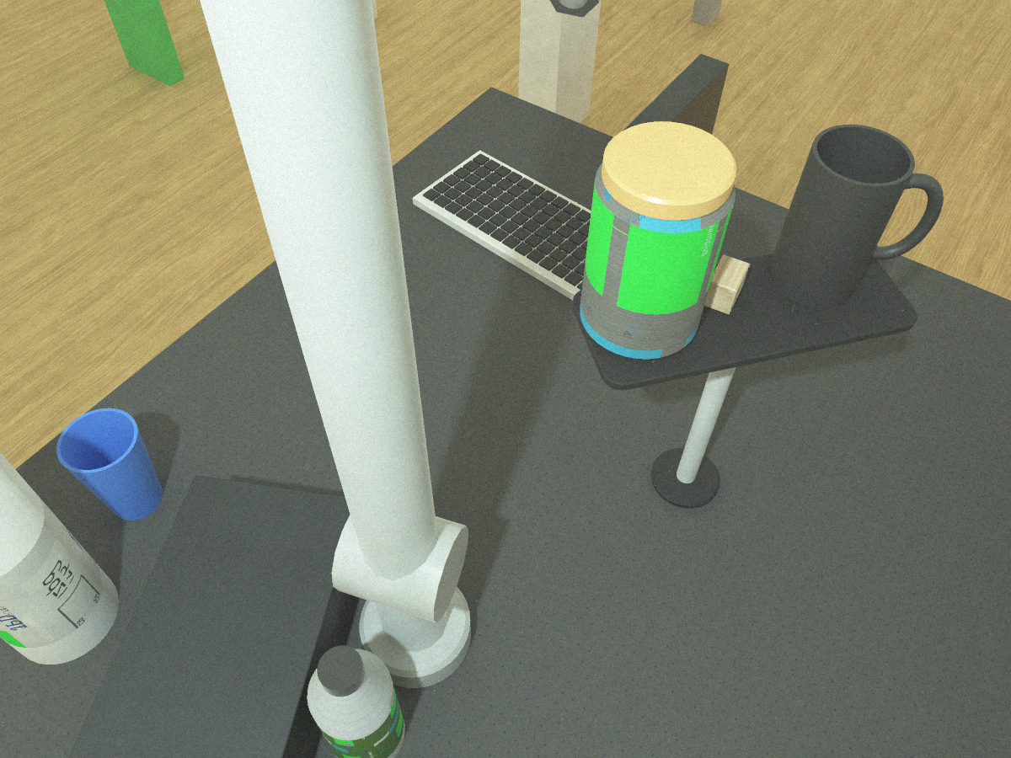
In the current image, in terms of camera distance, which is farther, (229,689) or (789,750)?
(789,750)

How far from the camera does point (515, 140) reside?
1.155 m

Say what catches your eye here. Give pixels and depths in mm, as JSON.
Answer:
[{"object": "bottle", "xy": [355, 704], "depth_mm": 563}, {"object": "block", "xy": [726, 284], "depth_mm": 601}]

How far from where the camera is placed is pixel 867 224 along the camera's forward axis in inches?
22.07

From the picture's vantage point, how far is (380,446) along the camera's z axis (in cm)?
43.8

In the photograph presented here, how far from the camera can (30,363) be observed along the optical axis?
1.825 meters

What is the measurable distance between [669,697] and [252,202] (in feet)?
5.965

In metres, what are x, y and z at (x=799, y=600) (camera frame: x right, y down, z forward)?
(0.264, 0.199, 0.746)

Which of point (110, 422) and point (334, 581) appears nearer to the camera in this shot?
point (334, 581)

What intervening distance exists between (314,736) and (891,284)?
1.872ft

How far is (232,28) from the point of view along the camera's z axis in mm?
255

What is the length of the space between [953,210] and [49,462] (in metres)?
2.165

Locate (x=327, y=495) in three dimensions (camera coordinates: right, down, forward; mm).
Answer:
(-150, 98, 701)

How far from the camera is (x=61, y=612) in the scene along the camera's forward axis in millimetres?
658

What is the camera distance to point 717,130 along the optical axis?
2.369 metres

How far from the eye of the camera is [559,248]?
1.002 m

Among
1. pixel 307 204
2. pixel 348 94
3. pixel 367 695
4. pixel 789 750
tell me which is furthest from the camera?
pixel 789 750

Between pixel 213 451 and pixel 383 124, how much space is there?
607mm
